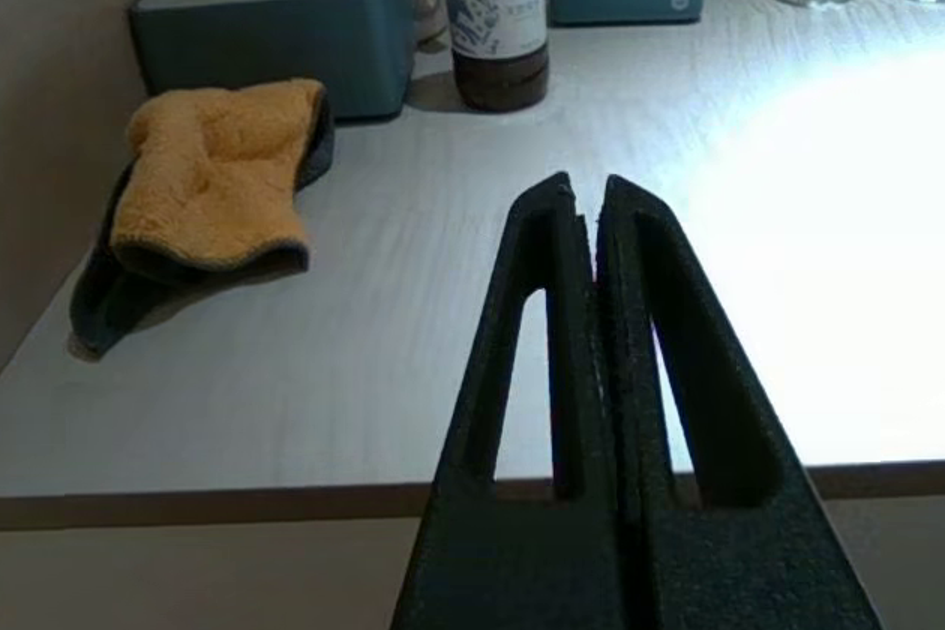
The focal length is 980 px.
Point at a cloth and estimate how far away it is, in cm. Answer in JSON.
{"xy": [200, 231], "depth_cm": 49.6}
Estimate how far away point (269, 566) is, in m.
0.409
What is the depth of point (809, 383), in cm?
41.2
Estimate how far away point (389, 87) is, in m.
0.632
